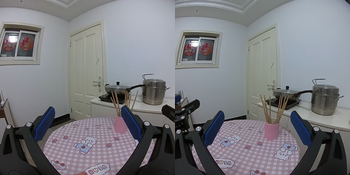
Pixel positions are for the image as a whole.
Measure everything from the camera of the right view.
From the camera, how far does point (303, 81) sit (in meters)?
0.975

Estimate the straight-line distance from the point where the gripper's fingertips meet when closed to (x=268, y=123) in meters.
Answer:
0.348

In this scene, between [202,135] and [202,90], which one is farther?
[202,90]

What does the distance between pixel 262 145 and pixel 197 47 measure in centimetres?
198.4

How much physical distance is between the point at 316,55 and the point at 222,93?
1786mm

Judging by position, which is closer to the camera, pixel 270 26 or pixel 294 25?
pixel 294 25

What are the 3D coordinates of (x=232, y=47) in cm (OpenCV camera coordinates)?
(-68.9, -92.0, 166.9)

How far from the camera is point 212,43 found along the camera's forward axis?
1.430 meters

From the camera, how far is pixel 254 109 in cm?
178.8

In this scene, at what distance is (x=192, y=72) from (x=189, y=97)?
0.508 metres

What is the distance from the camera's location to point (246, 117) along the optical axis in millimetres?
2028

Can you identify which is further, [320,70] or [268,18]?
[268,18]

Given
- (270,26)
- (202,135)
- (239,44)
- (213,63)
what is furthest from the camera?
(239,44)

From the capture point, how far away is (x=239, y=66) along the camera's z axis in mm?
1849

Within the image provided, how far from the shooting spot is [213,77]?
1477 millimetres

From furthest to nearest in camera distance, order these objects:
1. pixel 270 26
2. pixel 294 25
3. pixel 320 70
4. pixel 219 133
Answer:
1. pixel 270 26
2. pixel 294 25
3. pixel 320 70
4. pixel 219 133

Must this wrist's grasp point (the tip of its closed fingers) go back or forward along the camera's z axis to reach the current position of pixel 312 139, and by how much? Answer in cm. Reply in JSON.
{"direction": "back", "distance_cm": 6.8}

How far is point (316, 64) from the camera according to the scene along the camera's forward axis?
2.692ft

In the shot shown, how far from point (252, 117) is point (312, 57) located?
67.60 inches

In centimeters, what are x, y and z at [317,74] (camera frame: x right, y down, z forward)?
(65.9, -15.9, 82.2)

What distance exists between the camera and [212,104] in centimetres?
148.4

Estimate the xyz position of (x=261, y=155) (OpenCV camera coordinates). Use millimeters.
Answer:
(0, 299, 275)

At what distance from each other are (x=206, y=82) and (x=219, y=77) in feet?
0.993

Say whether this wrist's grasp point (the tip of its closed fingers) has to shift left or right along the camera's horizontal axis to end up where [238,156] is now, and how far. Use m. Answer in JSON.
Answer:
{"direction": "left", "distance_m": 0.090}

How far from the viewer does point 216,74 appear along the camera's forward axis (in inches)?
59.39

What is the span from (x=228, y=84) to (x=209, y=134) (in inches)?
70.14

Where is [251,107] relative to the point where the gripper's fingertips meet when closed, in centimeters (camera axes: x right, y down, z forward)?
(-24.1, 41.5, 173.4)
